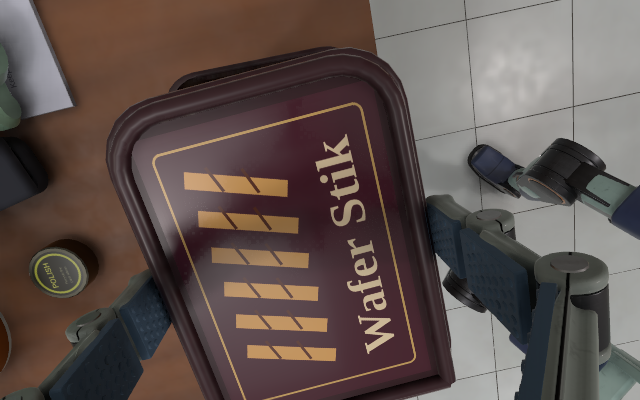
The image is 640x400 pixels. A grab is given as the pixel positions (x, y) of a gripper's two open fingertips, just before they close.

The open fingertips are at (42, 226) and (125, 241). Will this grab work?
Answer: No

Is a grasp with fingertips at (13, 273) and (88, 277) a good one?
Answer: No

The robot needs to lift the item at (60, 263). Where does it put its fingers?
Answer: [[38, 237], [97, 292]]

